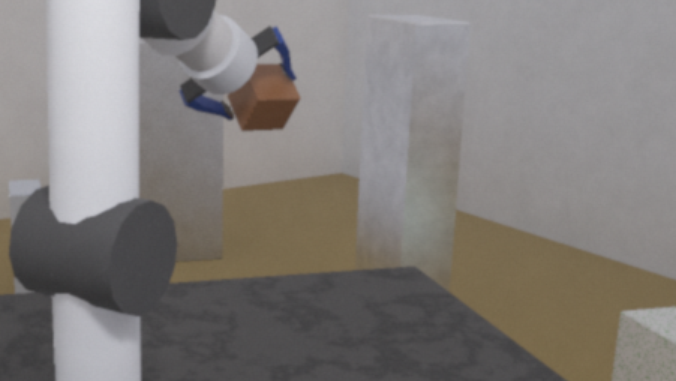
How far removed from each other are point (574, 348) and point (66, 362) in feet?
7.172

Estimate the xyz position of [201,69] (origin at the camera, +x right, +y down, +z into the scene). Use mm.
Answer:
(-131, -117, 890)

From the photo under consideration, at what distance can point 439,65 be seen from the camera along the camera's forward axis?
8.512 feet

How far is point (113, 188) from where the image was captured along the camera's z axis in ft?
2.381

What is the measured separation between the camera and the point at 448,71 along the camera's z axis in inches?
102.67

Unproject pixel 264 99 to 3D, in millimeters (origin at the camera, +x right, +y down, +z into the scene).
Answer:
(-77, -95, 969)

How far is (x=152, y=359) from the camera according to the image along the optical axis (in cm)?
99.4

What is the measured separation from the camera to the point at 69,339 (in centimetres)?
74.9

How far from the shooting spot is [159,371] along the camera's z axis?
96.6 centimetres

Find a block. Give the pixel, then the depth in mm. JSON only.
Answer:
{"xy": [264, 99], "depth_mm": 969}

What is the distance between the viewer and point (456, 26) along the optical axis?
101.70 inches

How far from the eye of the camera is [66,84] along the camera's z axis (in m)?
0.703
